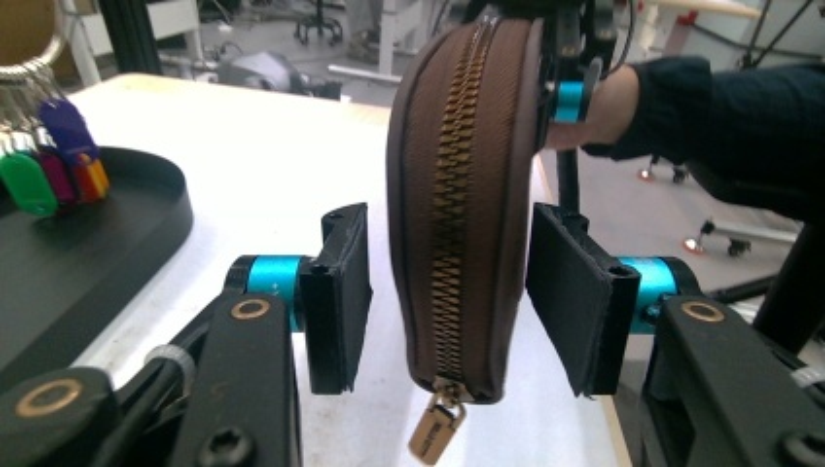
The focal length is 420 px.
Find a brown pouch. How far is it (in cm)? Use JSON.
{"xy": [462, 146], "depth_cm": 9.2}
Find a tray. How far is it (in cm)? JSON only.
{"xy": [80, 257], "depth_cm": 27.6}
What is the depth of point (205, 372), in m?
0.055
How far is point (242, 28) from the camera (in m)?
3.224
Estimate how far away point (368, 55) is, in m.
2.916
